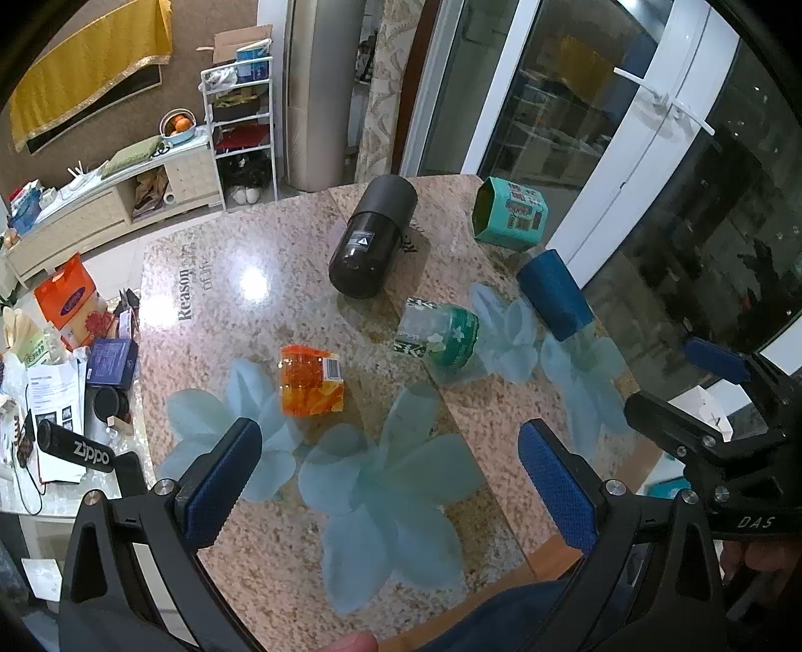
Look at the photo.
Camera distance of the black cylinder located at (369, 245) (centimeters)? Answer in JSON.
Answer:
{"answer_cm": 32.7}
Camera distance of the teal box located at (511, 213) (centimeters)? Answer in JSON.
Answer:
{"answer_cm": 39.8}
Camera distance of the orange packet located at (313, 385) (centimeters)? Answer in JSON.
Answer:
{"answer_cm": 25.0}
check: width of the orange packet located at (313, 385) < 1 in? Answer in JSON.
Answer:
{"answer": false}
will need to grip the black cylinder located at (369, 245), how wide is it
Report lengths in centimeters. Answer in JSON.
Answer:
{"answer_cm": 6.6}
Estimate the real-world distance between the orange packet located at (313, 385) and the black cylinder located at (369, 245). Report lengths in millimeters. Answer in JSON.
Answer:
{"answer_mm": 165}
